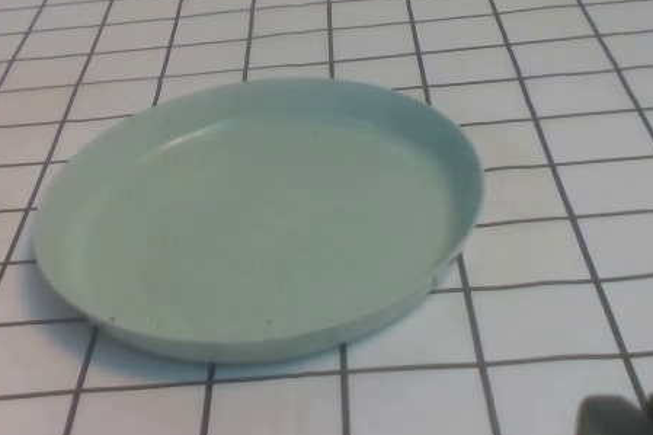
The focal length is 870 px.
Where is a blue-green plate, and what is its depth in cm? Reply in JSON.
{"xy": [258, 217], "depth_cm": 38.1}
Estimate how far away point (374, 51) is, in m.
0.503
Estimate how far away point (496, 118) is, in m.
0.434
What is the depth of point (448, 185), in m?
0.382
